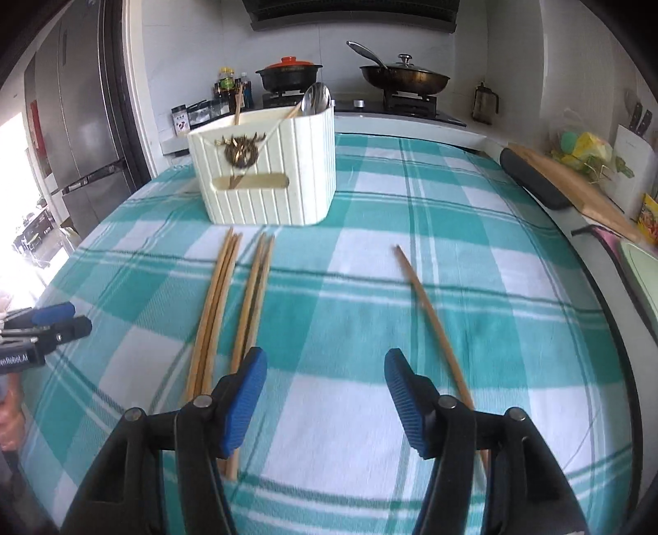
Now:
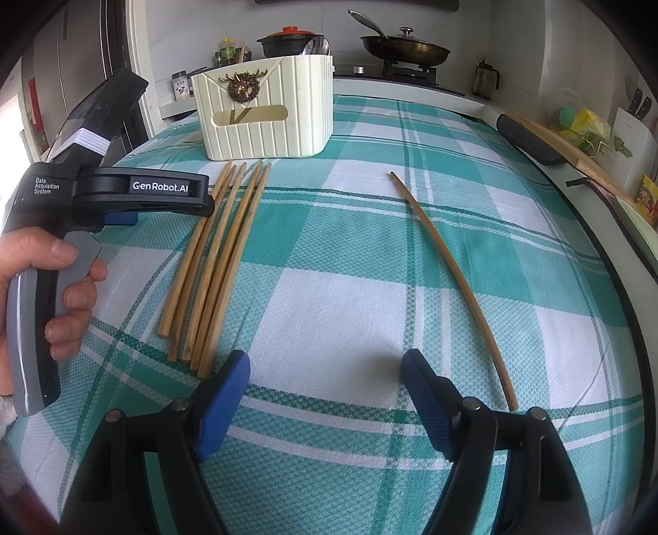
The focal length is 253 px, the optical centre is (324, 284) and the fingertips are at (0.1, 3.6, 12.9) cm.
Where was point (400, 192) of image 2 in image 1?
[406, 272]
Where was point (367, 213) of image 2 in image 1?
[373, 304]
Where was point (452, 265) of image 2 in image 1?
[452, 361]
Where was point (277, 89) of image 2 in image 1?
[277, 156]
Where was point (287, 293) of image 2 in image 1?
[299, 399]
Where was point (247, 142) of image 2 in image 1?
[248, 208]
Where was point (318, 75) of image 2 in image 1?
[320, 139]
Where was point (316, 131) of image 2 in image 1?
[319, 200]
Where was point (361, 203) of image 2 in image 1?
[367, 291]
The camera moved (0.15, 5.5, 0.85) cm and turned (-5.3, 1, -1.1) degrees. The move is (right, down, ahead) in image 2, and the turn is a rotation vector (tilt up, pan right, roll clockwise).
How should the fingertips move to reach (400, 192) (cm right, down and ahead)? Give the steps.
Same point in image 1: (406, 272)
Lens distortion: too large to triangulate
Depth by eye ≈ 21.7 cm
Right of the camera ≈ 7.1 cm
Down from the camera ≈ -8.6 cm
From the fingertips = (right, down, depth) − fingertips = (7.1, -8.6, 21.7) − (0.1, 3.6, 12.9) = (7.0, -12.2, 8.8) cm
Between the fingers? no
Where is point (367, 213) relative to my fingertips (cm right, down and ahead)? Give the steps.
Same point in image 1: (373, 304)
Lens distortion: small
With the camera's turn undone = (373, 304) rotated by (5.3, -1, 1.1) degrees = (368, 281)
Shift in y = 281 − 213 = 68 px
Pixels from centre = 281 − 284 = -3 px
Depth = (focal length × move down − pixels from centre × move ahead) / shift = (253 × 5.5 − (-3) × 0.85) / 68 = (1391.5 − (-2.55)) / 68 = 1394.05 / 68 = 20.5 cm
Right of the camera ≈ 3.7 cm
Down from the camera ≈ -6.0 cm
From the fingertips = (right, down, depth) − fingertips = (3.7, -6.0, 20.5) − (0.1, 3.6, 12.9) = (3.6, -9.6, 7.6) cm
Between the fingers? no
